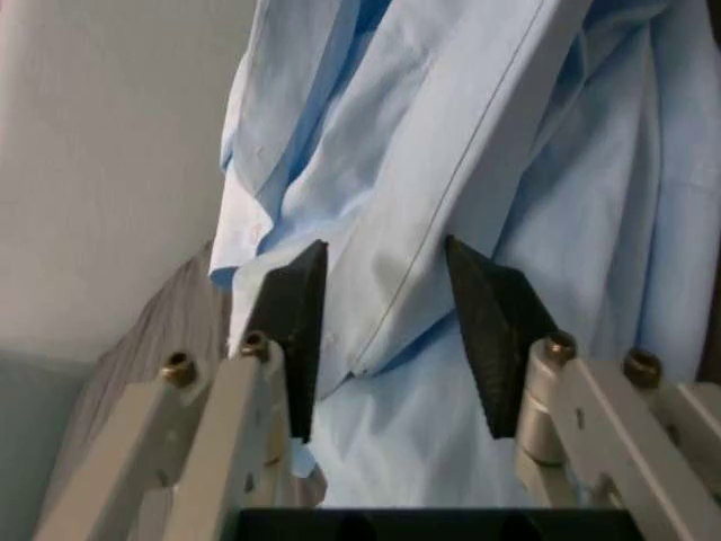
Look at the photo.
| larger camera distance the spot at pixel (x=26, y=370) or the spot at pixel (x=508, y=158) | the spot at pixel (x=26, y=370) |
| larger camera distance the spot at pixel (x=61, y=33) or the spot at pixel (x=50, y=458) | the spot at pixel (x=50, y=458) |
| the spot at pixel (x=482, y=219) camera depth | 6 in |
| Euclidean distance the spot at pixel (x=508, y=158) to the spot at pixel (x=61, y=33) | 24 in |
| the spot at pixel (x=461, y=215) z distance from camera | 6 in |
| the spot at pixel (x=50, y=458) → the spot at pixel (x=482, y=219) length | 57 in |
